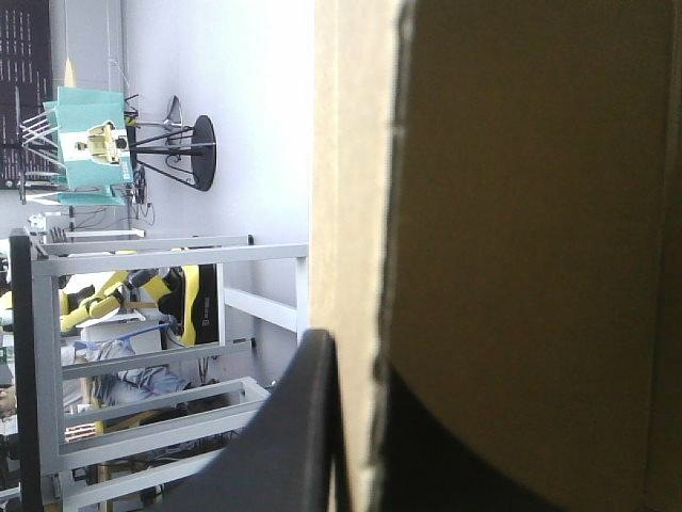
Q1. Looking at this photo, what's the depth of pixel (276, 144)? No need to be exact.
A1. 8 feet

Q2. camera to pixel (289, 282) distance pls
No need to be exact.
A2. 8 feet

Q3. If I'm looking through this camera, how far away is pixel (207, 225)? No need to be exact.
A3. 10 feet

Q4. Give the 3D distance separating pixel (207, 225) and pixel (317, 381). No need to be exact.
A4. 10 feet

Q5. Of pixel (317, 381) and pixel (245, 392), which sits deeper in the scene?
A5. pixel (245, 392)

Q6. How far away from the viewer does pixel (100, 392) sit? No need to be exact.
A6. 10 feet

